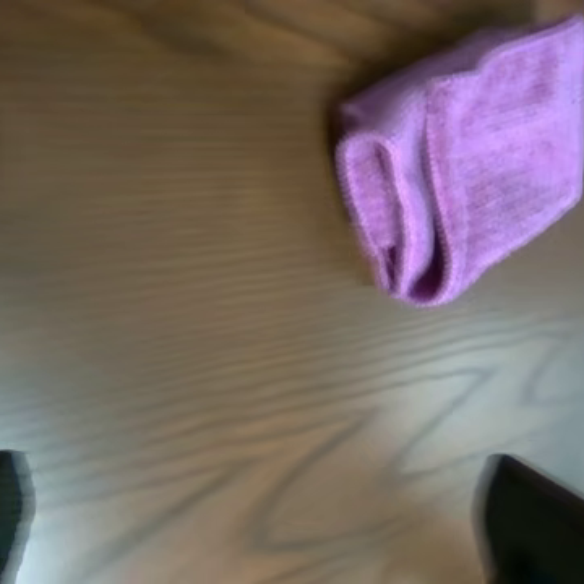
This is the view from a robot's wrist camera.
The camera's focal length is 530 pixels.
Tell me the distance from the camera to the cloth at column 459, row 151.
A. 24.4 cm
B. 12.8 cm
A

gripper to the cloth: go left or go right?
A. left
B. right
B

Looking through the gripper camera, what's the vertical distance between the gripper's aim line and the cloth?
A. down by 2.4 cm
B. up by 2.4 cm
B

